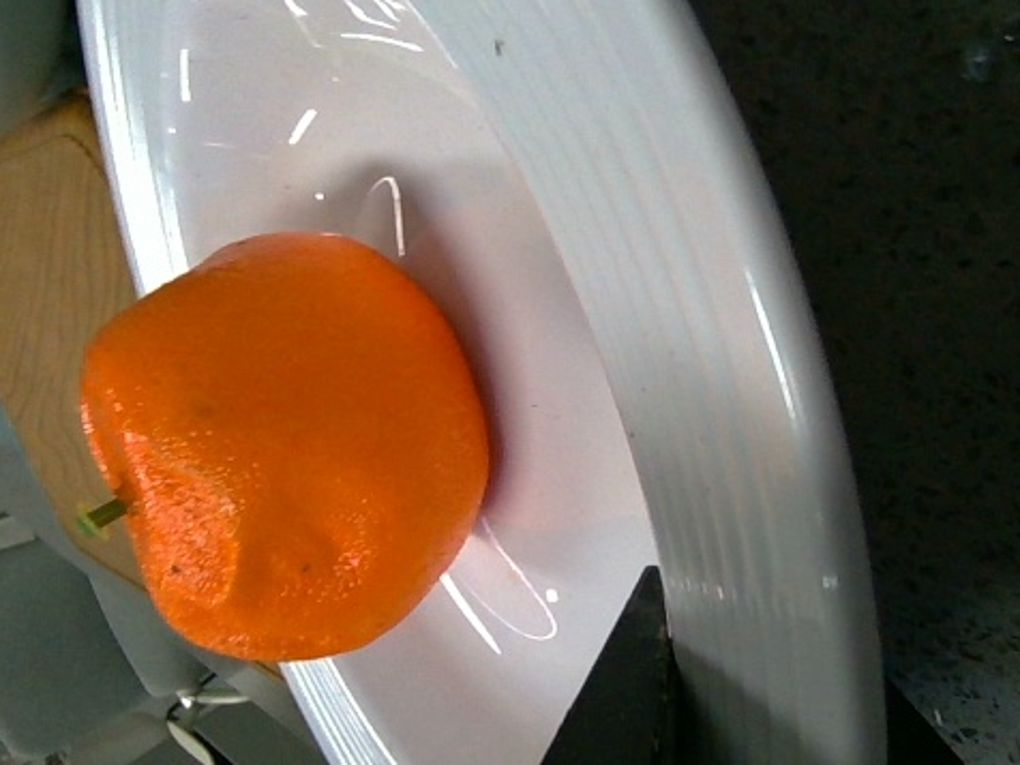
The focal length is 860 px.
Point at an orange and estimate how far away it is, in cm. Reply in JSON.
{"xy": [281, 412], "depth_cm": 12.6}
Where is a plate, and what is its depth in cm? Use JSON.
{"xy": [292, 41], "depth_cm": 13.5}
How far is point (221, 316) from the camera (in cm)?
13.0
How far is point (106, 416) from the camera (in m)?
0.13
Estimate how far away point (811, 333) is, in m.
0.06
